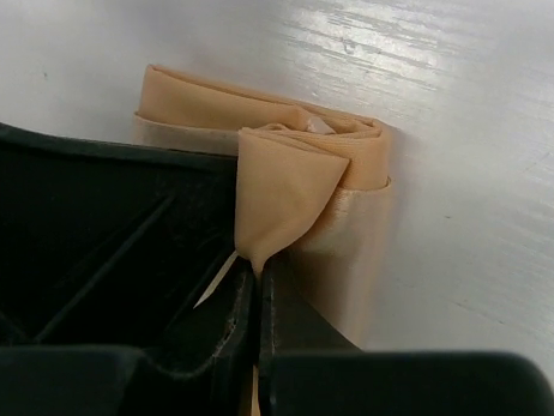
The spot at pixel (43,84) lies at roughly 18.8 cm from the camera.
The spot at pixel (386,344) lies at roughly 15.4 cm from the camera.
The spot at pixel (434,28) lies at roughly 12.6 cm from the camera.
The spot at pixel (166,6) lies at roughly 15.7 cm from the camera.
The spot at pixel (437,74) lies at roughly 12.8 cm from the camera.
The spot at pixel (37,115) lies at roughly 19.3 cm from the camera.
